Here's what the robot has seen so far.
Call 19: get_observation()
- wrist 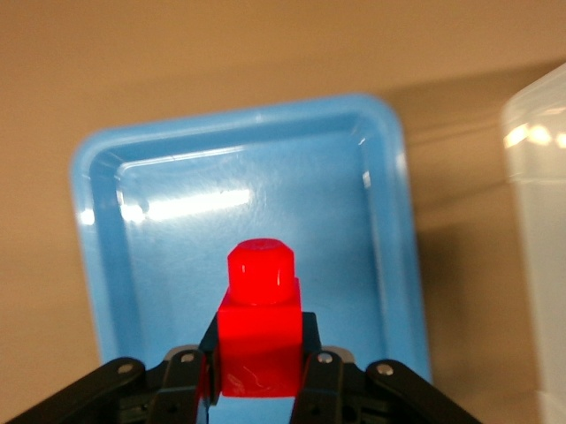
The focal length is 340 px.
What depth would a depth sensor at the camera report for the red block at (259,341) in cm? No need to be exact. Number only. 12
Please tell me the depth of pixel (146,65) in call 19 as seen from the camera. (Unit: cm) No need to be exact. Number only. 29
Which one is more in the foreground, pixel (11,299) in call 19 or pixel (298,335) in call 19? pixel (298,335) in call 19
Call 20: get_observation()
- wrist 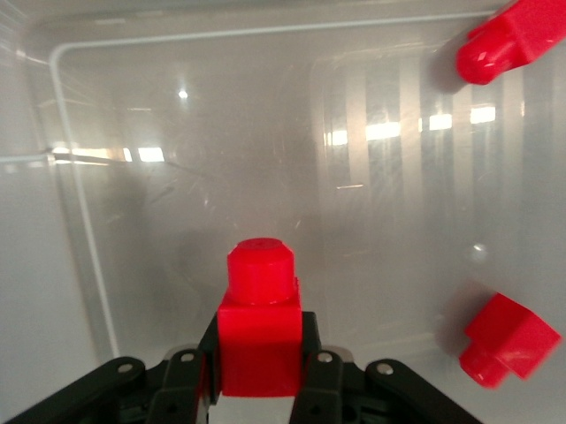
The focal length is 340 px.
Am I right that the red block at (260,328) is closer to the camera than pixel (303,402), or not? No.
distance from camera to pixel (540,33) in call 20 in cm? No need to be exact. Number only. 18
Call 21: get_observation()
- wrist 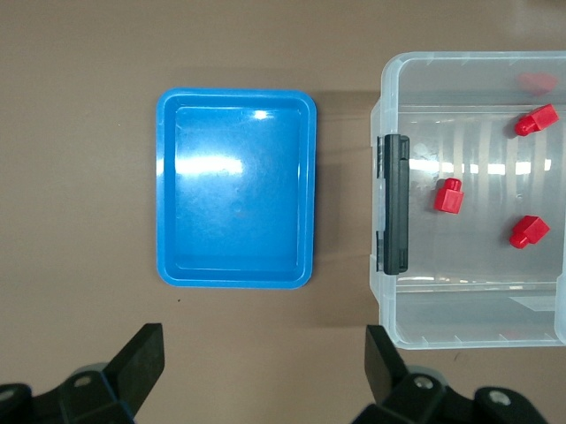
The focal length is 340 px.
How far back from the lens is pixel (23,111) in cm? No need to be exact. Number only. 58
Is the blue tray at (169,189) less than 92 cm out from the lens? Yes.
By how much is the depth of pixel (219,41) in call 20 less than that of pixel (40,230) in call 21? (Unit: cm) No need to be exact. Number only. 41
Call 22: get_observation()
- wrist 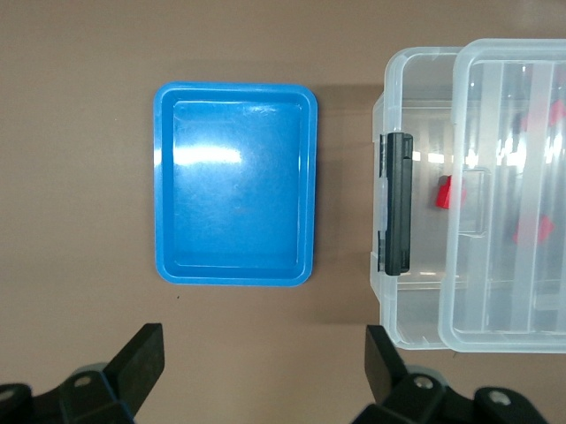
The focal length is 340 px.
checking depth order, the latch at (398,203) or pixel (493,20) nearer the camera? latch at (398,203)
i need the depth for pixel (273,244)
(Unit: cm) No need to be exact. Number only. 60
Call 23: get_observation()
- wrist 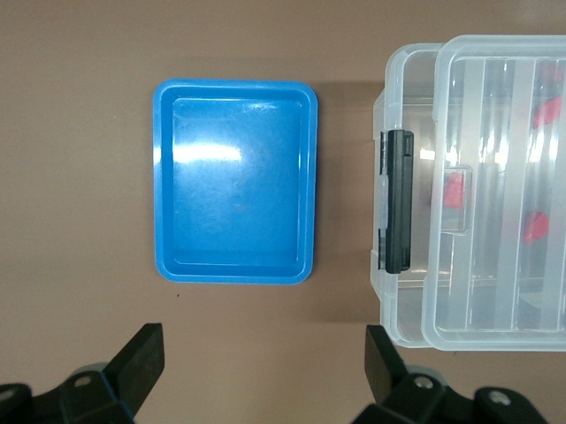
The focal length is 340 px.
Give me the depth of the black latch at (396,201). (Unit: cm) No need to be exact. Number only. 41
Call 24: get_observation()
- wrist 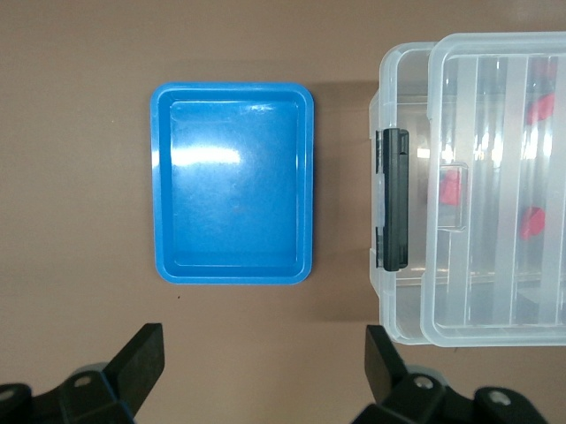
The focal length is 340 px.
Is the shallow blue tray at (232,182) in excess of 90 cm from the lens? No.
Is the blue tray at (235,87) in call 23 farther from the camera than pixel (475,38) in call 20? Yes.
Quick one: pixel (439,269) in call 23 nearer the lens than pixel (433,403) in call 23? No.
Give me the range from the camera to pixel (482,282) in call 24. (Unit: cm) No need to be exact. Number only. 45
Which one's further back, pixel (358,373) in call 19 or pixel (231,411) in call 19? pixel (231,411) in call 19
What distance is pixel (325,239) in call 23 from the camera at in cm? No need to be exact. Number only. 60
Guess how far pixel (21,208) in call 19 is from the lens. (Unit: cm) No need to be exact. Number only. 30
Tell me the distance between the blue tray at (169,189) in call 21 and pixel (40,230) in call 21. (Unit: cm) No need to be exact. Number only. 24
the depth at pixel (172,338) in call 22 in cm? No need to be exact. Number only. 62
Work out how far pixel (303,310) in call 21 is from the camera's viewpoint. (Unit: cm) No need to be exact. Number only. 62
